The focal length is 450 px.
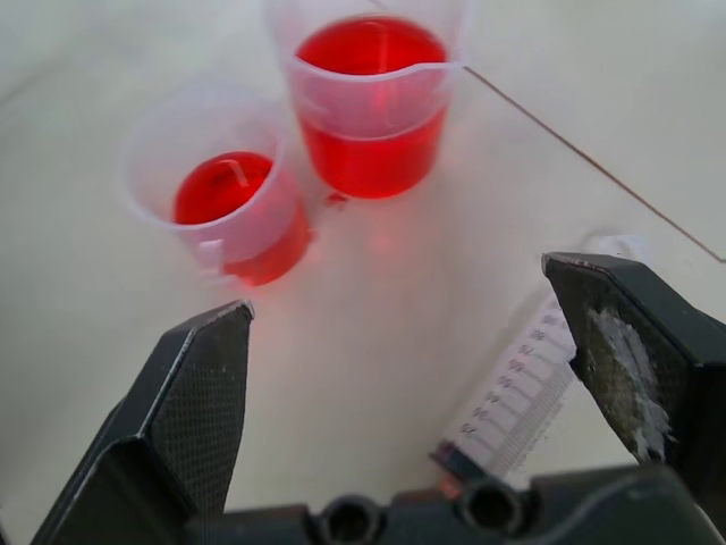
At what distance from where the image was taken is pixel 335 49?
0.234m

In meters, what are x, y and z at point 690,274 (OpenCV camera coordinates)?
(0.189, 0.002, 0.251)

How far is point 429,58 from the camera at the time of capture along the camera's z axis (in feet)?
0.754

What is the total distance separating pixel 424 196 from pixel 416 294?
2.48 inches

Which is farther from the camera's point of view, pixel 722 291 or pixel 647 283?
pixel 722 291

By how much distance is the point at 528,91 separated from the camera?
0.302 meters

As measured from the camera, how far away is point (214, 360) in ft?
0.261

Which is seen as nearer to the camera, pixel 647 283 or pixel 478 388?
pixel 647 283

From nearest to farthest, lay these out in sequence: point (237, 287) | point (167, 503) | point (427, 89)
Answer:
1. point (167, 503)
2. point (427, 89)
3. point (237, 287)

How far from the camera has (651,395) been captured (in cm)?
6.6

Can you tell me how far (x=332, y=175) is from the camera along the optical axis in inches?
10.11

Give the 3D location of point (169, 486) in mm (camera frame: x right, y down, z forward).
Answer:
(-27, 30, 62)

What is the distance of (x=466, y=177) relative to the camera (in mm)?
277

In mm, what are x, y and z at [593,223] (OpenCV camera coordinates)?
(140, -29, 264)

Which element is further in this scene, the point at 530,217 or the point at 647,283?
the point at 530,217

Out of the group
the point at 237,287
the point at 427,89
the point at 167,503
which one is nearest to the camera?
the point at 167,503

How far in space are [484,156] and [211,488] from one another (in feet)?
0.853

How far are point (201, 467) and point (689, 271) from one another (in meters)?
0.282

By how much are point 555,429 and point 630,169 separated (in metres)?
0.170

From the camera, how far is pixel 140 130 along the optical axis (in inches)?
8.05

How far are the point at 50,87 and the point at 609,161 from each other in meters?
0.385

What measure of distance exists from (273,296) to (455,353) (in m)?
0.104

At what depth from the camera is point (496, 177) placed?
0.277 metres
